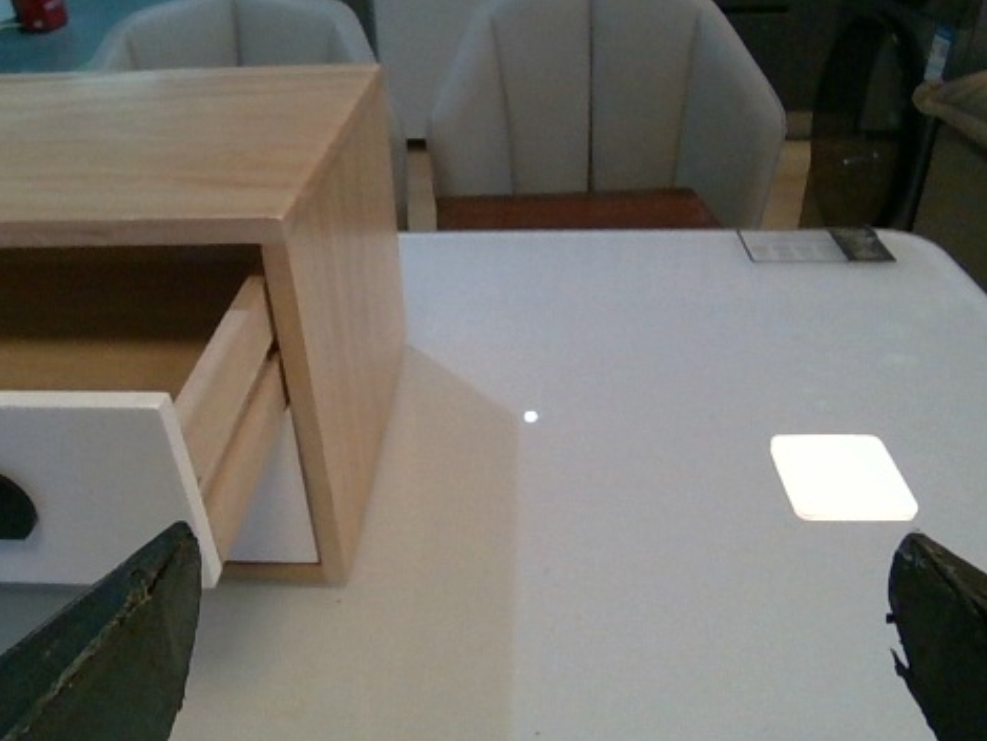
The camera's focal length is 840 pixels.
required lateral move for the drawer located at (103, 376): left
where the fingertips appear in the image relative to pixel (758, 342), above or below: below
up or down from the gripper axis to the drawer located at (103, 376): down
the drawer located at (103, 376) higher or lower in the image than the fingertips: higher
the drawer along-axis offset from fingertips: 26.2 cm
